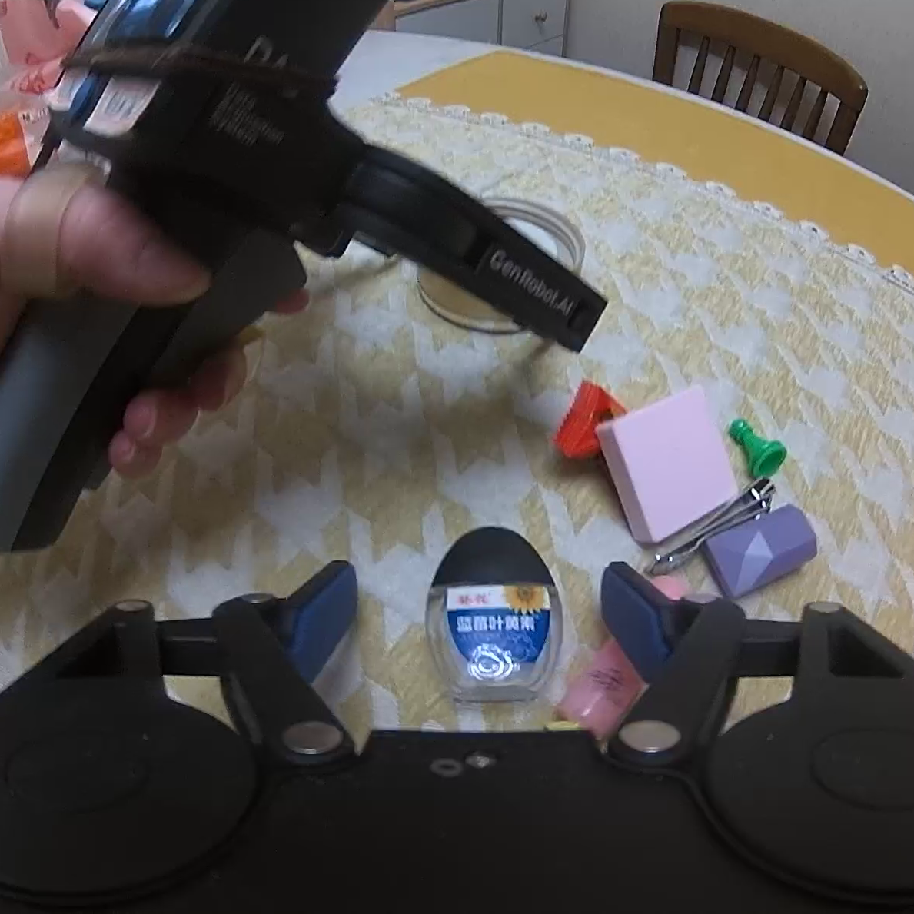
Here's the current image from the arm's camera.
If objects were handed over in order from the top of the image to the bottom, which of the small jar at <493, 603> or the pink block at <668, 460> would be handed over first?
the pink block
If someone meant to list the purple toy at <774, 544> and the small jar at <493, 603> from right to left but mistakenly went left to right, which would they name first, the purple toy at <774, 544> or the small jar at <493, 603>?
the small jar
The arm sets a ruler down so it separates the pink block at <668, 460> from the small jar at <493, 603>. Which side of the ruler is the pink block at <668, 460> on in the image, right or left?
right
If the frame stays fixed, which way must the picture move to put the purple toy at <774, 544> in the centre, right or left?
left
